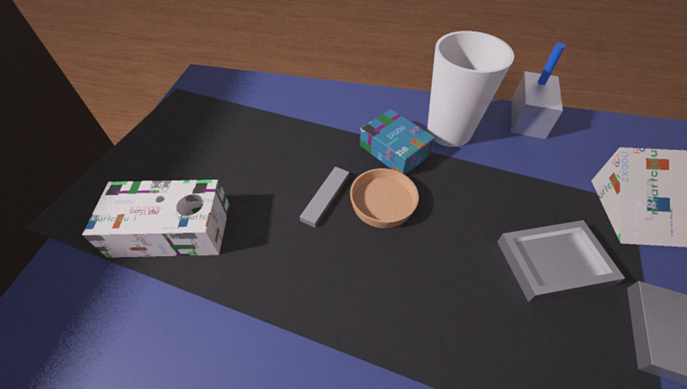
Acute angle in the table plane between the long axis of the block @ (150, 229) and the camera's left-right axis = 1°
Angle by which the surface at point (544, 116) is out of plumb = 0°
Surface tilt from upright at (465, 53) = 6°
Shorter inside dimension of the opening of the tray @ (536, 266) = 5 centimetres
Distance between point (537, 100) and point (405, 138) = 16 centimetres
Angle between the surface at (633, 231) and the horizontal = 33°
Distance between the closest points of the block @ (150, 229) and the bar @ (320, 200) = 7 centimetres
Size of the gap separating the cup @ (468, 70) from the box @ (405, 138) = 2 centimetres
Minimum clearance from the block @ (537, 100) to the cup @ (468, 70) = 4 centimetres
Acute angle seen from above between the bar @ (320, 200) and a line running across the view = 63°
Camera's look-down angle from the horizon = 52°
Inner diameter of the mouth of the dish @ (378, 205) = 6 centimetres
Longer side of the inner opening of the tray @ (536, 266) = 7 centimetres
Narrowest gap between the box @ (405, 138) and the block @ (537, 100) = 11 centimetres
